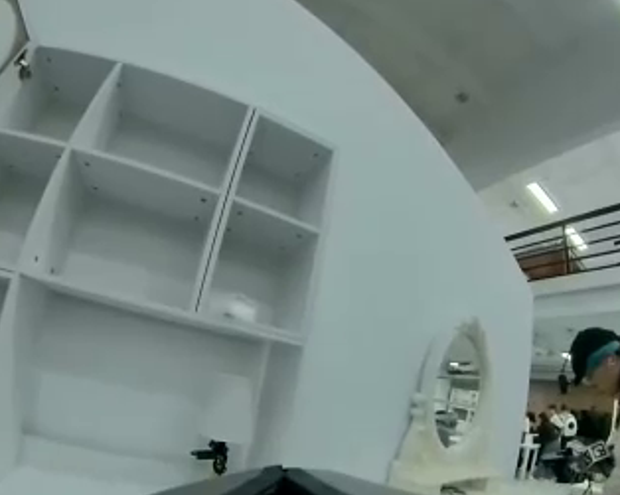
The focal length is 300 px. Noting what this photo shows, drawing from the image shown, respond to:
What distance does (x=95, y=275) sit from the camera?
767mm

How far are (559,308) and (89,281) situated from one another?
4.614 metres

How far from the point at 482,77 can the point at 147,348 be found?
17.109 ft

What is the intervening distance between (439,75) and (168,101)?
4546 millimetres

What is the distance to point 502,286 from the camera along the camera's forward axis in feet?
5.984

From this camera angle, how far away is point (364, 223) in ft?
4.276

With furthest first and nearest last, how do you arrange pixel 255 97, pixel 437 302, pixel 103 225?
pixel 437 302 > pixel 255 97 > pixel 103 225

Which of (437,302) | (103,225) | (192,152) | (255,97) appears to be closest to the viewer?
(103,225)

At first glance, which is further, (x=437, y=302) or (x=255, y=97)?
(x=437, y=302)

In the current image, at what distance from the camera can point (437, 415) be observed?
131.7cm

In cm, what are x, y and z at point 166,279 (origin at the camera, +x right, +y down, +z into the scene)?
(-44.5, 8.6, 86.8)

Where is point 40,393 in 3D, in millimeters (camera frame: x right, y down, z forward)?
(-770, 378, 585)

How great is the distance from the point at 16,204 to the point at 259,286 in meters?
0.845

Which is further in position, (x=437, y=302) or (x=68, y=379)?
(x=437, y=302)

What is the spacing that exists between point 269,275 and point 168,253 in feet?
1.136

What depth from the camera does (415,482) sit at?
996mm

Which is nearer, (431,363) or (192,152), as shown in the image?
(192,152)

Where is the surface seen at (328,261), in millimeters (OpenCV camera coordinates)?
(72, 52, 1153)

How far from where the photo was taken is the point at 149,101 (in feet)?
2.921

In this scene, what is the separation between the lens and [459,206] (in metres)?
1.767

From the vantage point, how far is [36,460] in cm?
50.4

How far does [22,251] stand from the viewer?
1.648 ft

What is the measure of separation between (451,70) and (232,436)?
5.127 metres
